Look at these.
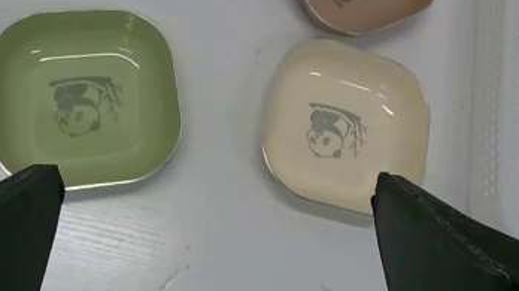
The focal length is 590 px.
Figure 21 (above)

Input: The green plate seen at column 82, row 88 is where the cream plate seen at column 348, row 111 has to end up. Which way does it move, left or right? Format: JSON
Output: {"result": "left"}
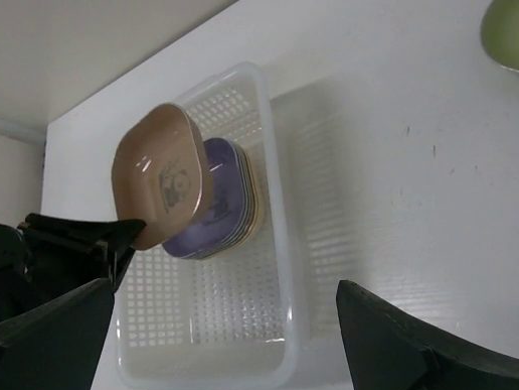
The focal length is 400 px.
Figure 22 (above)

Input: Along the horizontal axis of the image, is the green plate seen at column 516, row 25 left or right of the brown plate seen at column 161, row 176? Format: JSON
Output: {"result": "right"}
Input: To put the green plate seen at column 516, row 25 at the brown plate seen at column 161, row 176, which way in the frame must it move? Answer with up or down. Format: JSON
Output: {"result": "down"}
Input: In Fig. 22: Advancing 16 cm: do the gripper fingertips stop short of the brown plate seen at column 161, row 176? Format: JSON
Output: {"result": true}
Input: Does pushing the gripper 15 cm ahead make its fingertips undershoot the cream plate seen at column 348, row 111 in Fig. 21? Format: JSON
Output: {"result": true}
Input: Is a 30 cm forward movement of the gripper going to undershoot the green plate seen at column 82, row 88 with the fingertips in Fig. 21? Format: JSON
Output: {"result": false}
